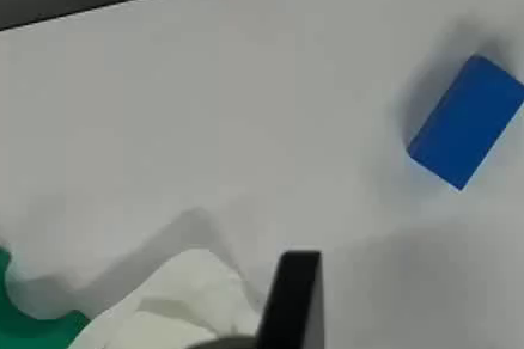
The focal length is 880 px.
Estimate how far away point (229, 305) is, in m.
0.46
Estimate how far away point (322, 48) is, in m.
0.44
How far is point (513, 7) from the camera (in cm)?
44.6
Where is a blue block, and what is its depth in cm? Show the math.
Position in the image: (470, 121)
Edge pixels: (431, 171), (504, 68)
Apparent size = sqrt((504 - 431)^2 + (171 - 68)^2) = 126 px
True size: about 6.2 cm
Distance from the camera = focal length * true size / apparent size = 880 * 6.2 / 126 = 43.3 cm
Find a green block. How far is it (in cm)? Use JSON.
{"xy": [10, 319], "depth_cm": 43.5}
